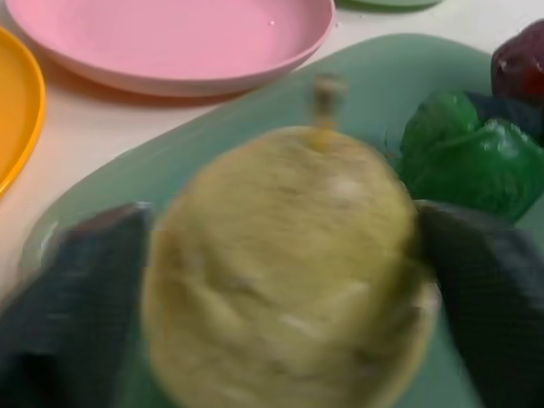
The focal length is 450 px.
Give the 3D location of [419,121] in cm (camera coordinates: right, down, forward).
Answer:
(5.8, -3.3, 18.2)

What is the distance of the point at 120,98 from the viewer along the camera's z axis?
22.7 cm

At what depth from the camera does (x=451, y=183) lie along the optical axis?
0.173 meters

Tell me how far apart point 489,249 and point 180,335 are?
60 mm

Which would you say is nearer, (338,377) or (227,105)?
(338,377)

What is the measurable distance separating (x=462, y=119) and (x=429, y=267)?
0.089 meters

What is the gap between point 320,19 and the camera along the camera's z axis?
10.92 inches

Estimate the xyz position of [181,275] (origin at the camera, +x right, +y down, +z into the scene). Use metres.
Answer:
(-0.019, 0.015, 0.093)

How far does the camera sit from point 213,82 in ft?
0.709

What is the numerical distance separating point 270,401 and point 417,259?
0.041 metres

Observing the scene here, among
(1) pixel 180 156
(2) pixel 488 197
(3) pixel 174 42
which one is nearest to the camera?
(2) pixel 488 197

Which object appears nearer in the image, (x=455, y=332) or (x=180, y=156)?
(x=455, y=332)

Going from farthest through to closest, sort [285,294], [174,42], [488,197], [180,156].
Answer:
[174,42] → [180,156] → [488,197] → [285,294]

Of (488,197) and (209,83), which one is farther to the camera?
(209,83)

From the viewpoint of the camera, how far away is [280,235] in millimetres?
88

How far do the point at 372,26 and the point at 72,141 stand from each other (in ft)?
0.734

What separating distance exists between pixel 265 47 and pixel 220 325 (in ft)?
0.726

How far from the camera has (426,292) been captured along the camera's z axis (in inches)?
3.91

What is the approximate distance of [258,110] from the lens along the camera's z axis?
0.769ft

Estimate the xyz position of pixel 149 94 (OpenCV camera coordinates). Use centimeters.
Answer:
(-6.5, -5.8, 23.2)

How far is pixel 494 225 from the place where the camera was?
0.266ft

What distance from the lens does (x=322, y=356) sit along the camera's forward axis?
8.7 centimetres

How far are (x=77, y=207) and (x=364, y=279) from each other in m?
0.130
